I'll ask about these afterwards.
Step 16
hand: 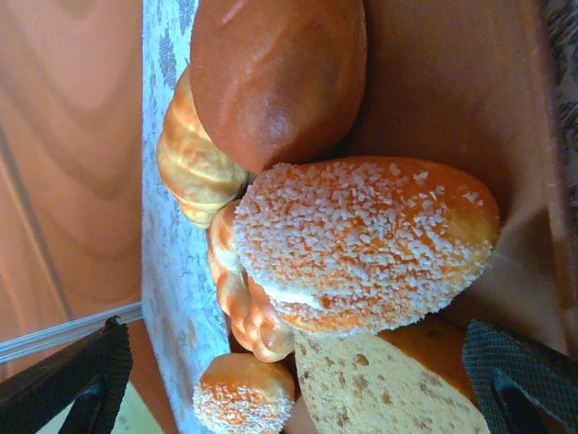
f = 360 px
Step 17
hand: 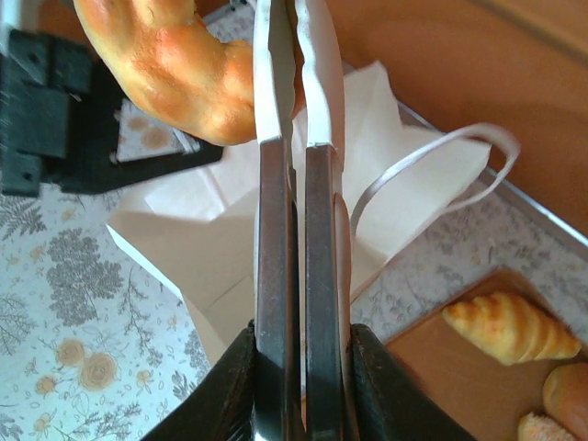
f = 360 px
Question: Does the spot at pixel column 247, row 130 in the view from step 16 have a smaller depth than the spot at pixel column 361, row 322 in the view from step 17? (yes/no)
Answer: Yes.

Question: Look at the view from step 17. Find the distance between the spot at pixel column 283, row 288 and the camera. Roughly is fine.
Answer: 0.08 m.

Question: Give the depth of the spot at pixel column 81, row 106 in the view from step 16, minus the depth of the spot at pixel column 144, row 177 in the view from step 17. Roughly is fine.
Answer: 0.31 m.

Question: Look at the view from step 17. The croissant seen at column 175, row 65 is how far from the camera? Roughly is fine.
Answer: 0.12 m.

